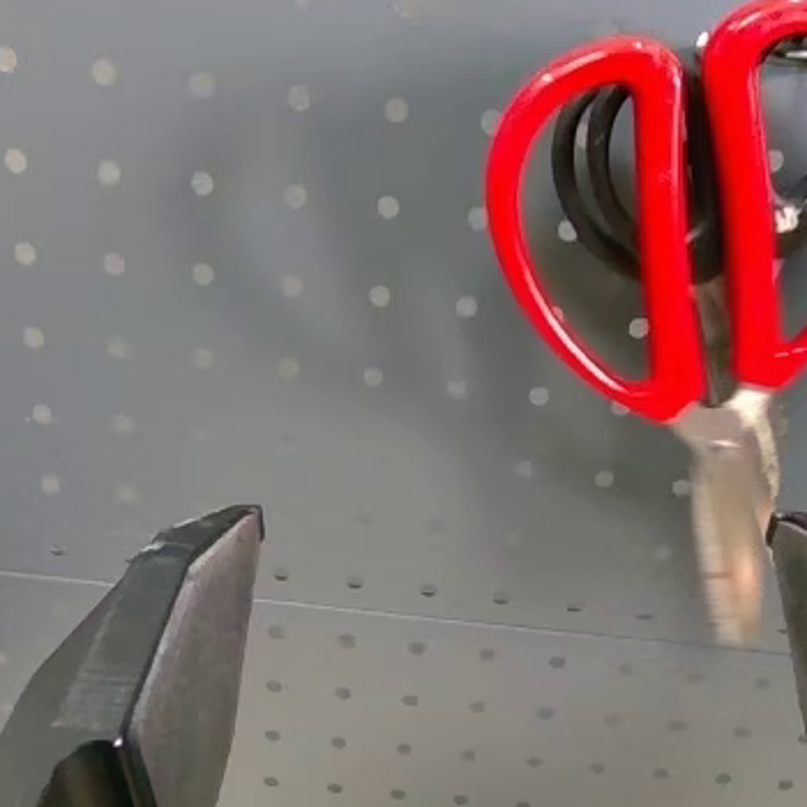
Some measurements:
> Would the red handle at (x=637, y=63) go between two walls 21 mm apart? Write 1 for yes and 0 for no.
0
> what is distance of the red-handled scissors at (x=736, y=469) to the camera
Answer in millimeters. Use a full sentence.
The red-handled scissors at (x=736, y=469) lies at roughly 251 mm from the camera.
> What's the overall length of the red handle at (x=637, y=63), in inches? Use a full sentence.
The longest measurement of the red handle at (x=637, y=63) is around 3.0 in.
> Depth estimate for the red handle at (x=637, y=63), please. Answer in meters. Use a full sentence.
The estimated depth of the red handle at (x=637, y=63) from the camera is 0.182 m.
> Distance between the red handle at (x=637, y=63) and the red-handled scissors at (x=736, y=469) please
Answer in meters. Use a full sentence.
In the real scene, the red handle at (x=637, y=63) and the red-handled scissors at (x=736, y=469) are separated by 0.114 m, point to point.
